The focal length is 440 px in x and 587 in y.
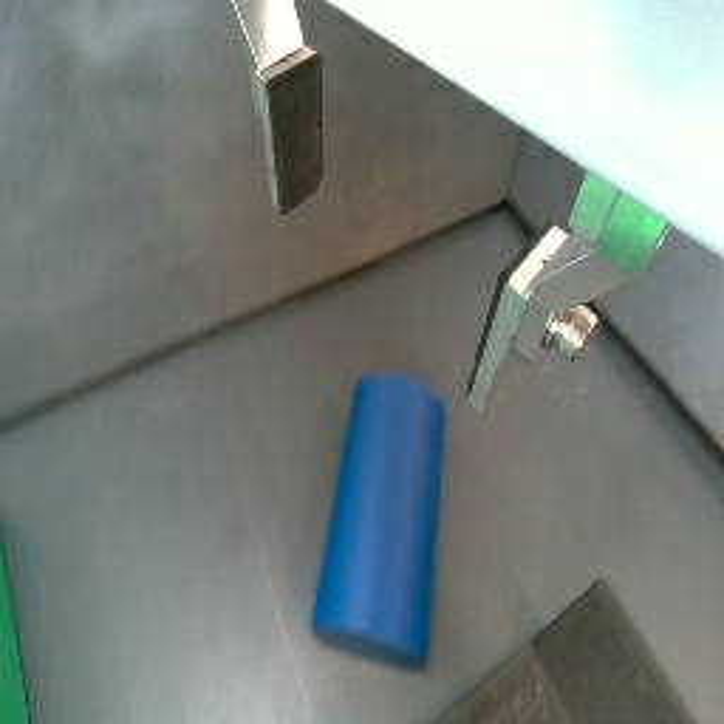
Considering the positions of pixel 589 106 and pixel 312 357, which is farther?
pixel 312 357

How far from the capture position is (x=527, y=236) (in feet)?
1.129

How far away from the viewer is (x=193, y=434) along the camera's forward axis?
262 mm

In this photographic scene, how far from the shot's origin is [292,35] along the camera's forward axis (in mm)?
136

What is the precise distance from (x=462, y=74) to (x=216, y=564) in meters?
0.207

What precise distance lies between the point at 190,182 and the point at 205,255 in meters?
0.035

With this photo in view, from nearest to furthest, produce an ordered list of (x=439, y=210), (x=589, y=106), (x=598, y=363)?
(x=589, y=106), (x=598, y=363), (x=439, y=210)

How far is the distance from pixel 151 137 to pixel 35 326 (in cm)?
10.8

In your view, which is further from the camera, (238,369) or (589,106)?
(238,369)

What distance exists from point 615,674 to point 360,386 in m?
0.148

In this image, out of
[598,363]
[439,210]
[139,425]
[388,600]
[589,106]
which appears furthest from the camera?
[439,210]

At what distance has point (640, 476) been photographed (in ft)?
0.822

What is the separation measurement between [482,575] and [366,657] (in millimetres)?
66

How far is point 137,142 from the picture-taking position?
263 millimetres

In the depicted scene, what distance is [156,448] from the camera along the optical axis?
0.257 metres

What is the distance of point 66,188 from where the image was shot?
0.834 feet

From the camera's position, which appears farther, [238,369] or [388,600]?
[238,369]

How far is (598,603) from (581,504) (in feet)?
0.209

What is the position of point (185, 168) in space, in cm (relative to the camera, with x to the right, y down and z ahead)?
(-10.4, -9.2, 27.3)

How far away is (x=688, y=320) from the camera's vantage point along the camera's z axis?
0.266 meters

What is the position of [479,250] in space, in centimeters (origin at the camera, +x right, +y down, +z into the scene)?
(9.6, -6.6, 33.6)

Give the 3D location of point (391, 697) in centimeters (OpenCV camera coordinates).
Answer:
(1.7, 11.3, 19.9)

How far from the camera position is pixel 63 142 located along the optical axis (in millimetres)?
251
